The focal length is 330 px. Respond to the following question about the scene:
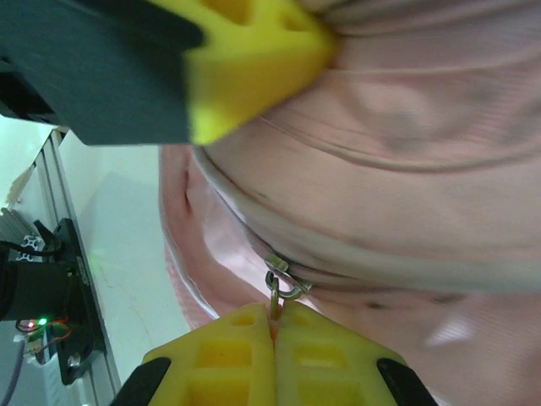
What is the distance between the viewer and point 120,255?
13.90 inches

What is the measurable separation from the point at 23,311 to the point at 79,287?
5.4 cm

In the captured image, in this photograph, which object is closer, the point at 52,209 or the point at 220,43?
the point at 220,43

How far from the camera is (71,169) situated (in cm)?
49.0

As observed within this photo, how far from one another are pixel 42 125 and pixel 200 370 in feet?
2.114

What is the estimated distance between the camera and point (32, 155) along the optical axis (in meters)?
0.579

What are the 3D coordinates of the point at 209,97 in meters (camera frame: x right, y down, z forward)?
(-0.011, -0.020, 0.064)

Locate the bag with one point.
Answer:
(406, 186)

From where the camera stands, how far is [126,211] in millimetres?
365

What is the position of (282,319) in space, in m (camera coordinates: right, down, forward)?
(0.003, 0.028, 0.081)

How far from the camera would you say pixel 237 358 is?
73 millimetres

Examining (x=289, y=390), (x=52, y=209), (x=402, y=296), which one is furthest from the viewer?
(x=52, y=209)

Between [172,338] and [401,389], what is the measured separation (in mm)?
257

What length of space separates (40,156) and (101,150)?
23.0 centimetres

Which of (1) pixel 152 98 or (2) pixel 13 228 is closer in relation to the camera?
(1) pixel 152 98

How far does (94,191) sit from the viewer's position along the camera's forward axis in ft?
1.397

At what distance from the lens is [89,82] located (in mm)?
61

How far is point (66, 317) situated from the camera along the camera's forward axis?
0.369 metres
